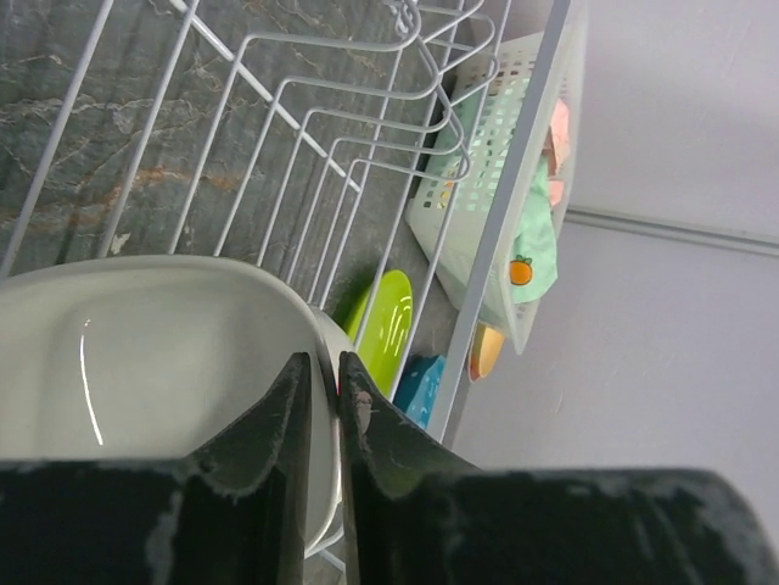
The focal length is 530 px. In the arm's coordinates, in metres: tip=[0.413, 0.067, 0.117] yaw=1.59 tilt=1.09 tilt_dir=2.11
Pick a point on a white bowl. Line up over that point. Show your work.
White bowl: pixel (107, 356)
Going straight down, the gripper lands at: (171, 313)
Gap right in the picture ≈ -0.014 m
Gap up in the picture ≈ -0.015 m
Picture right, in the arm's axes = (cos(yaw), sin(yaw)) = (cos(1.59), sin(1.59)) = (-0.019, 1.000)
Picture up, in the arm's axes = (-sin(yaw), cos(yaw)) = (-1.000, -0.019)
Move = gap right × picture right + gap up × picture up = -0.014 × (-0.019, 1.000) + (-0.015) × (-1.000, -0.019) = (0.015, -0.014) m
Target = tip + move = (0.413, 0.067) + (0.015, -0.014) = (0.428, 0.053) m
Distance to move = √(0.015² + (-0.014)²) = 0.021 m
Lined up before the move (within 0.02 m)? 0.021 ≥ 0.02, so no
